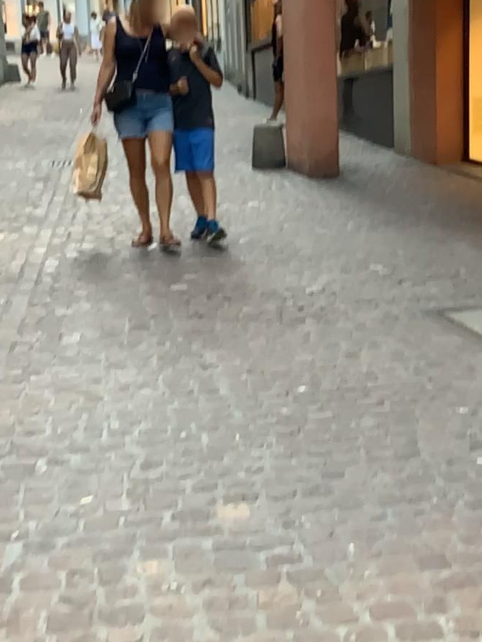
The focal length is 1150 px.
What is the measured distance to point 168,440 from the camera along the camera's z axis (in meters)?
3.90

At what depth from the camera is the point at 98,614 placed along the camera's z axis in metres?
2.75

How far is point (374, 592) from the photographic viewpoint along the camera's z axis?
2.79 meters

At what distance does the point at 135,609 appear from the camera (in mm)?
2767

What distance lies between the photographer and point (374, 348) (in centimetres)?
492

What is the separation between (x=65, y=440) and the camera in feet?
12.9

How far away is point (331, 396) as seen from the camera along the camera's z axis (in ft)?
14.1
